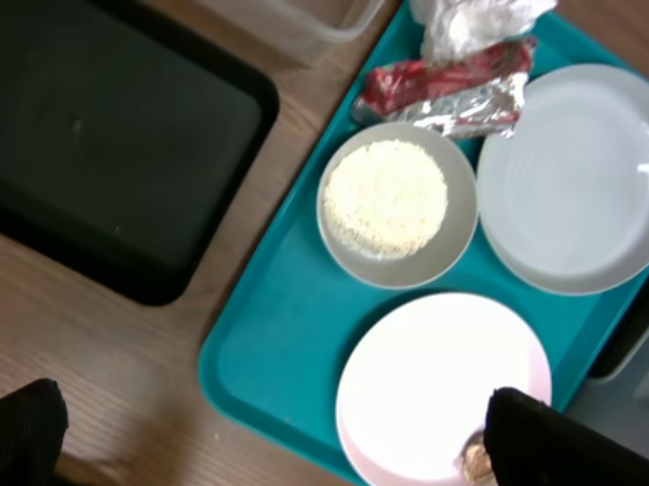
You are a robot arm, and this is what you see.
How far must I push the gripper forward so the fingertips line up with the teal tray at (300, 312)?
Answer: 23.9 centimeters
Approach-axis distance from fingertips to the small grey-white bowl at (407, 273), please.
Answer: 23.9 centimeters
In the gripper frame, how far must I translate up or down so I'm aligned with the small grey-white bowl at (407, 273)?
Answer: down 10.2 centimeters
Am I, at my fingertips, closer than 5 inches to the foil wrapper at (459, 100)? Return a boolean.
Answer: false
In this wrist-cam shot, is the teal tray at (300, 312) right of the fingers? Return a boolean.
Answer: true
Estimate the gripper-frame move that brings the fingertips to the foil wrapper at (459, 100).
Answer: right 13.2 centimeters, up 2.7 centimeters, forward 26.3 centimeters
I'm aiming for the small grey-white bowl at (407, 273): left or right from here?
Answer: right
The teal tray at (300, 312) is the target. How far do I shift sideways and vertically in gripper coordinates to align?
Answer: right 2.0 centimeters, down 14.0 centimeters
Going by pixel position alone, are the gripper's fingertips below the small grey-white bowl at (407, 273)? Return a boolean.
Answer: true
